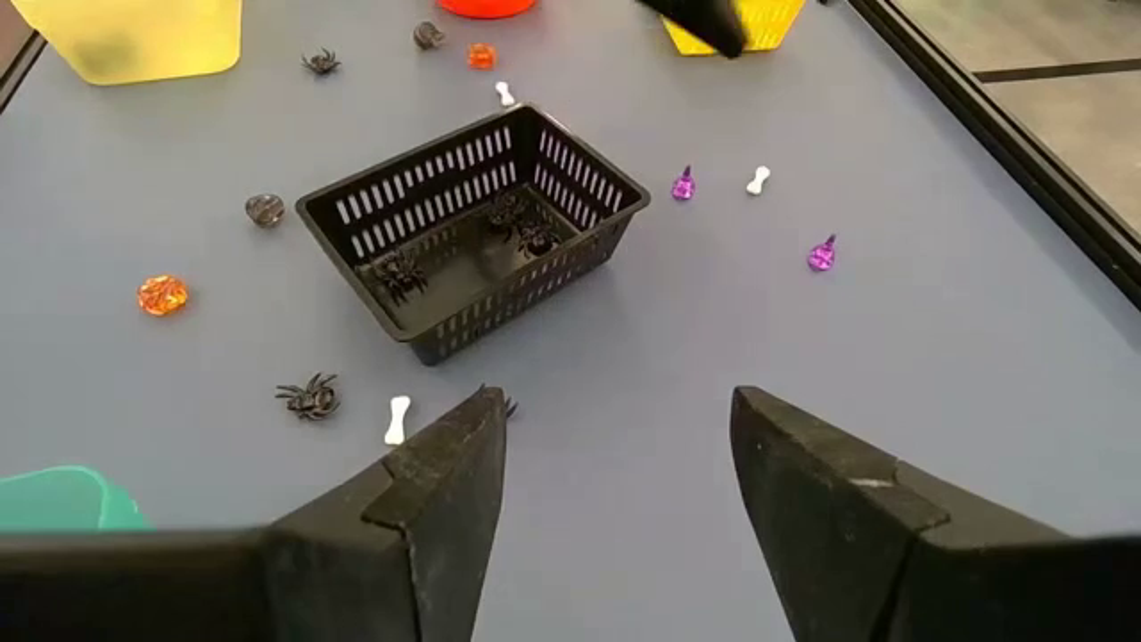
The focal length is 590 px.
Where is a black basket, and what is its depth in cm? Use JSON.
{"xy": [460, 230], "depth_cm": 36.2}
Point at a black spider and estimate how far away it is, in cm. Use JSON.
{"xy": [394, 270], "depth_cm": 33.9}
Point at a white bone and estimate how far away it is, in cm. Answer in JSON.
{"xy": [405, 402], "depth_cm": 29.0}
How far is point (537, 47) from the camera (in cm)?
49.7
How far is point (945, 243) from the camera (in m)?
0.376
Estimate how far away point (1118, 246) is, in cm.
35.7
